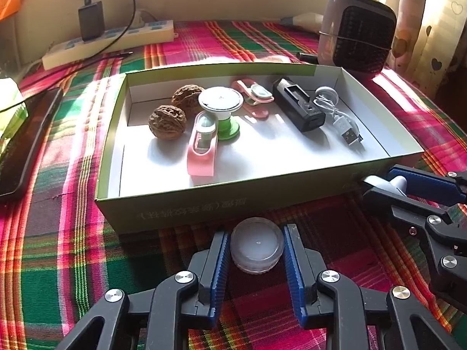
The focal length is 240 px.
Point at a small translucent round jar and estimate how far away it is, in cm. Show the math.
Pixel: (257, 245)
Edges: (257, 217), (257, 274)
Size in pixels = 274 − 217 = 57 px
Actual size ≈ 2.9 cm
Distance from the camera = focal length × actual size ÷ size in pixels = 240 × 2.9 ÷ 57 = 12.2 cm
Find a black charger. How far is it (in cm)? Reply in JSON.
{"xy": [298, 104], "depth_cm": 20.8}
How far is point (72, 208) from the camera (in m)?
0.129
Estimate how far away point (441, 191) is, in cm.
11.7
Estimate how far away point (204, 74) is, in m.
0.214
